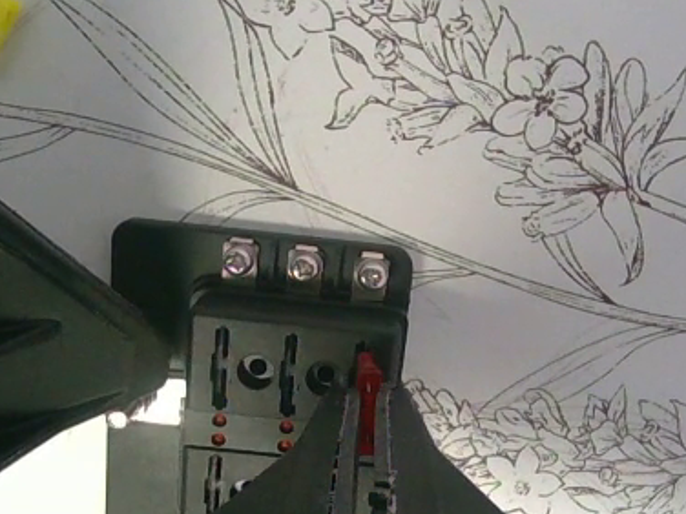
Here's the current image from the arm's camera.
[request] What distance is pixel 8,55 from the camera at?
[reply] 16.8cm
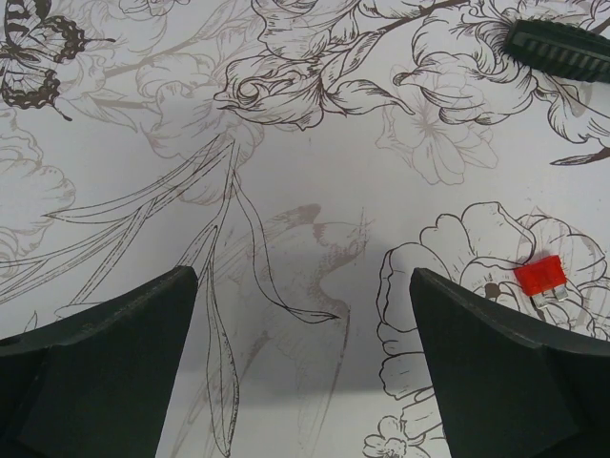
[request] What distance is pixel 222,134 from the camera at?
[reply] 17.5cm
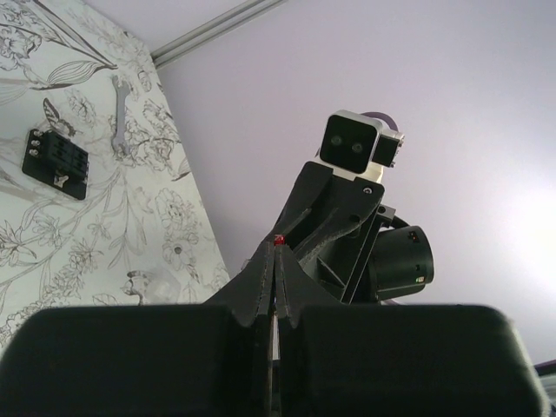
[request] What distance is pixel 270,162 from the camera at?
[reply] 83.2cm
